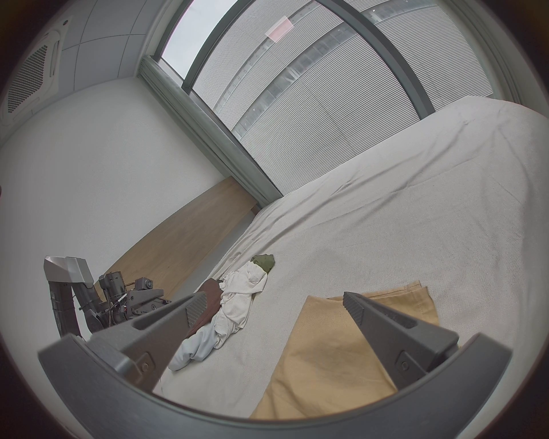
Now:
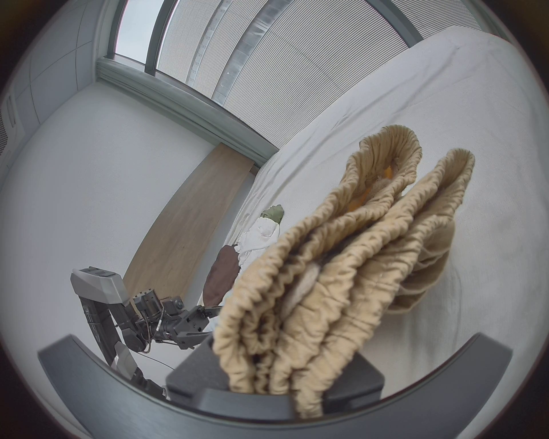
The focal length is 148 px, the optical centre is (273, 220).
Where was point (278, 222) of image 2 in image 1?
[267, 272]
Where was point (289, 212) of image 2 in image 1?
[279, 265]
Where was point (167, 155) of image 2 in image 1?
[178, 173]
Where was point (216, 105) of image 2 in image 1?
[235, 139]
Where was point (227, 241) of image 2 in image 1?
[213, 274]
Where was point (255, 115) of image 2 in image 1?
[268, 159]
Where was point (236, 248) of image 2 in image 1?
[221, 284]
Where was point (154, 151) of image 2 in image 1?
[167, 165]
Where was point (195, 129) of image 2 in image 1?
[211, 157]
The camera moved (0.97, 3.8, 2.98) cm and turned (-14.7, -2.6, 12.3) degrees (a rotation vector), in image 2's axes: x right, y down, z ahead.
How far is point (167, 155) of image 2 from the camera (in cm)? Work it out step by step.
Match in image 1: (178, 173)
Lens distortion: too large to triangulate
Estimated depth: about 100.9 cm
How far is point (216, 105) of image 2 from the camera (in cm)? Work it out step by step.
Match in image 1: (235, 139)
Lens distortion: too large to triangulate
Estimated depth: about 106.7 cm
